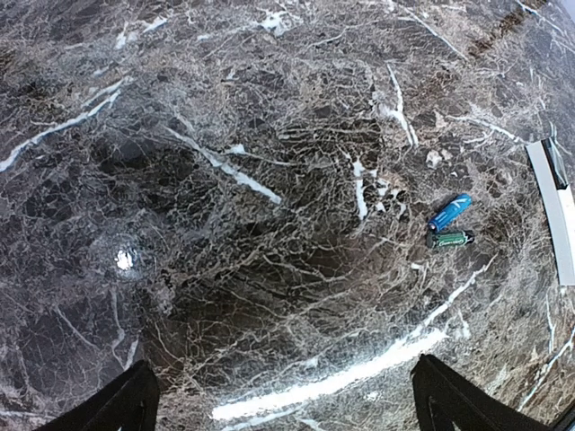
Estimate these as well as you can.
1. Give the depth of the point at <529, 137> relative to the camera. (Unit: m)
0.241
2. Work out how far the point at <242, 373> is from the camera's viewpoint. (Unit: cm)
16.8
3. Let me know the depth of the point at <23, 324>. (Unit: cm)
14.6
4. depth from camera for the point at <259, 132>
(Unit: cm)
19.0
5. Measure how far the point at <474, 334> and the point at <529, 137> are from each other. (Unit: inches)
8.2
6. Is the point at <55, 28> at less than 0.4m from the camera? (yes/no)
yes
